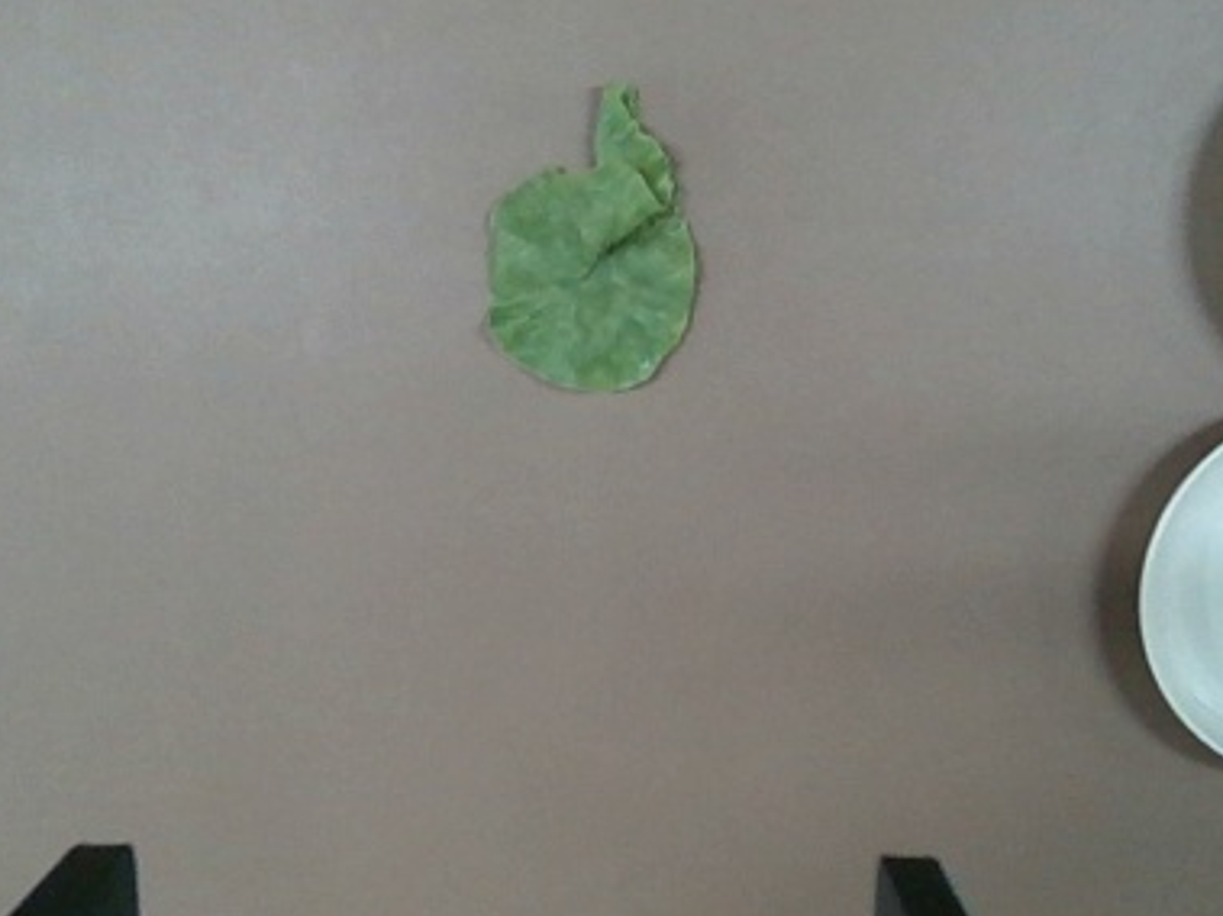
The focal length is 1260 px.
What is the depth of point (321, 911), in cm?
67.6
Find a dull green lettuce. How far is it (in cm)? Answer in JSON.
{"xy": [595, 269], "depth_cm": 62.6}
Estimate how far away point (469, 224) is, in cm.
62.9
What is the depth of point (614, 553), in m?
0.649
